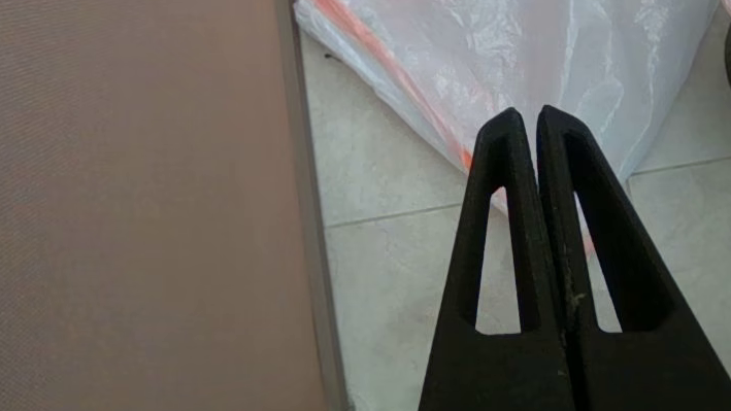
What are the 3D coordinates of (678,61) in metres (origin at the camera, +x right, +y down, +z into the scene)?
(0.308, -0.142, 0.608)

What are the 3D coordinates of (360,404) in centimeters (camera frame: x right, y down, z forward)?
(-0.3, 18.8, 65.1)

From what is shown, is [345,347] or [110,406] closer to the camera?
[110,406]

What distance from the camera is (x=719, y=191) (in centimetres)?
60.1

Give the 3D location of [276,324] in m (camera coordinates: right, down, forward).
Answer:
(-0.066, 0.091, 0.531)

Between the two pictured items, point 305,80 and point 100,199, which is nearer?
point 100,199

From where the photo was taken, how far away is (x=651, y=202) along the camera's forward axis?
0.612 meters

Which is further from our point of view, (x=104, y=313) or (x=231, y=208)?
(x=231, y=208)

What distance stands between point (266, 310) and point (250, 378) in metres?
0.056

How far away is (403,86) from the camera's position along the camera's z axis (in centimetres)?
64.6

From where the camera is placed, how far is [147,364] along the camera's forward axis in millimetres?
380

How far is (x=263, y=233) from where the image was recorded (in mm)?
535

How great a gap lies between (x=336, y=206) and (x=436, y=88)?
15.8 cm

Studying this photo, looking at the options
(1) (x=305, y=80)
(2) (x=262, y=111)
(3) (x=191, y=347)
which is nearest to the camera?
(3) (x=191, y=347)

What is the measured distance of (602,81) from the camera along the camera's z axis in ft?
1.995

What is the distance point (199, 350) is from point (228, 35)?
251 millimetres

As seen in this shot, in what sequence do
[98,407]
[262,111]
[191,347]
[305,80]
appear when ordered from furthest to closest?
1. [305,80]
2. [262,111]
3. [191,347]
4. [98,407]

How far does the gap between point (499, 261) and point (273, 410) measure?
0.252 meters

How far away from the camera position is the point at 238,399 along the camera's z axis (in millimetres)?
459

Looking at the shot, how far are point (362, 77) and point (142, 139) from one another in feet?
1.127

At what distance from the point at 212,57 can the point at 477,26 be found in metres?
0.274

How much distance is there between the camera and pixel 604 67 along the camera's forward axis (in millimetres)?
610

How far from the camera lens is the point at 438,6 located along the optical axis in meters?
0.657
